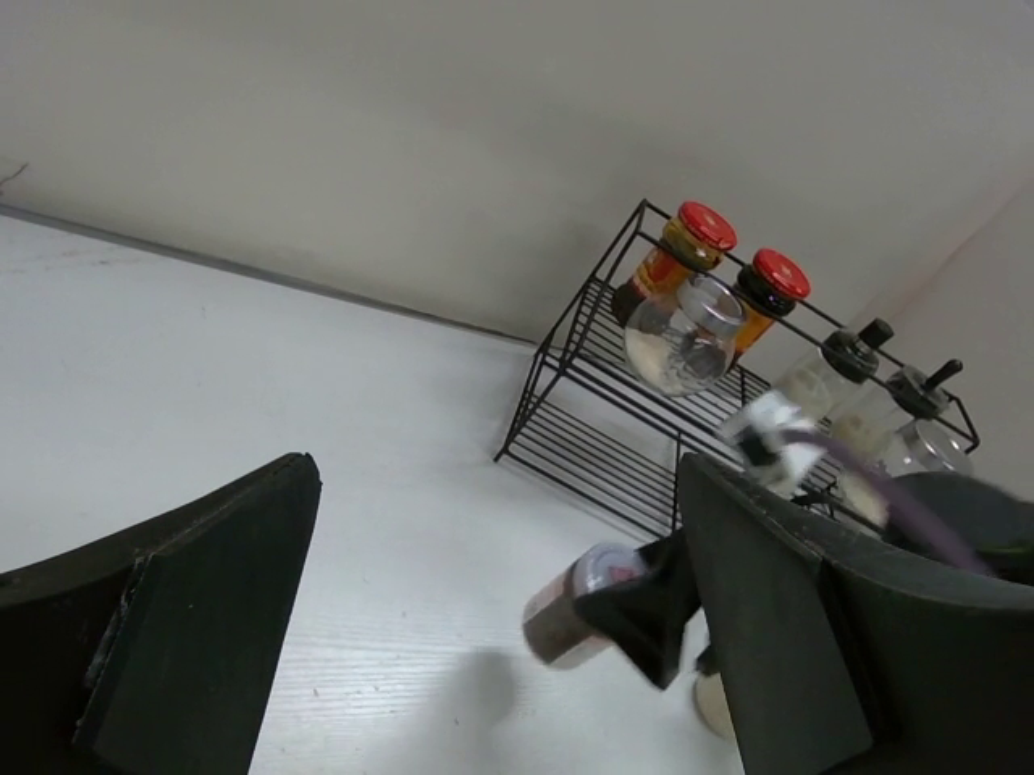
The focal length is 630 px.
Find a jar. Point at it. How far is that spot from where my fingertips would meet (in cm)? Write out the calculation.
Where the fingertips would meet: at (496, 465), depth ~ 14.9 cm
Jar: at (680, 339), depth ~ 57.8 cm
Forward = object depth - fingertip depth = 57.8 - 14.9 = 42.9 cm
Right of the fingertips ~ 15.2 cm
Down from the fingertips ~ -6.8 cm
Total distance = sqrt(forward**2 + right**2 + down**2) = sqrt(42.9**2 + 15.2**2 + (-6.8)**2) = 46.0 cm
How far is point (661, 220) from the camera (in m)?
0.744
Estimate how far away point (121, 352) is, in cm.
53.9
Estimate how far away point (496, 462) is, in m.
0.659
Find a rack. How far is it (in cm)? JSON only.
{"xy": [554, 443], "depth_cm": 71.8}
